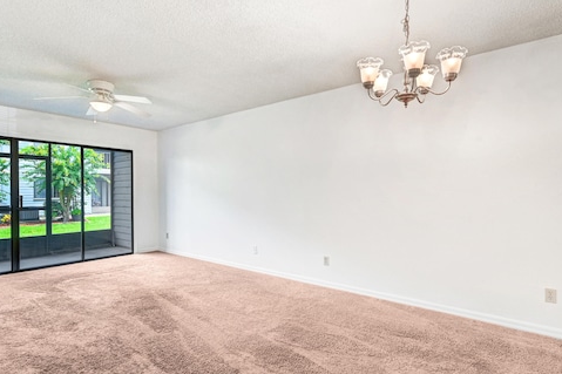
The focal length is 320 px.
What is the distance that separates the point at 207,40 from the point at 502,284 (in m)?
3.57

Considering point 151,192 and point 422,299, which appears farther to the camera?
point 151,192

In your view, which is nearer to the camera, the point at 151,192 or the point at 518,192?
the point at 518,192

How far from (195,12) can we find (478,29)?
2331 millimetres

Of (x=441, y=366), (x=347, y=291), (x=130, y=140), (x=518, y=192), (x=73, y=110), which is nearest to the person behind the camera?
(x=441, y=366)

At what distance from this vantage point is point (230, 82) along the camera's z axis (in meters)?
3.90

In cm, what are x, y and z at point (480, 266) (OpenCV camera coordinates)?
(196, 79, 322)

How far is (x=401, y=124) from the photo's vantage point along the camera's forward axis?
371cm

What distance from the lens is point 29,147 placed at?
16.7ft

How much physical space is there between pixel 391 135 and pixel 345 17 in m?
1.65

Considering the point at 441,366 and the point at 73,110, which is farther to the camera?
the point at 73,110

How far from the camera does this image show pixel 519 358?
8.14ft

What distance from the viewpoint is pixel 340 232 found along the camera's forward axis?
4.17 metres

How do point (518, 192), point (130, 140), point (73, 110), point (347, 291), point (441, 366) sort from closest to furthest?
point (441, 366) → point (518, 192) → point (347, 291) → point (73, 110) → point (130, 140)

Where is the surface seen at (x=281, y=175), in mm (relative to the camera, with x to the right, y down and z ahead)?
(-14, -172, 4771)

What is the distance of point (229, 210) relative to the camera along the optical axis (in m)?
5.39

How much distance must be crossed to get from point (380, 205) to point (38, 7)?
12.1ft

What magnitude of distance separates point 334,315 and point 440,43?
2.81 metres

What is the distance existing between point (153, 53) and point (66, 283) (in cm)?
337

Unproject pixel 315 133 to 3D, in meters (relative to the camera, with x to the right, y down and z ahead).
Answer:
(0.46, -0.74, 4.42)

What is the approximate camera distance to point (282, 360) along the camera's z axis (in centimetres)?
237

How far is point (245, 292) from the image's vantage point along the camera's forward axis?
3.96 m

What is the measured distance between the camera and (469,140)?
3.29m
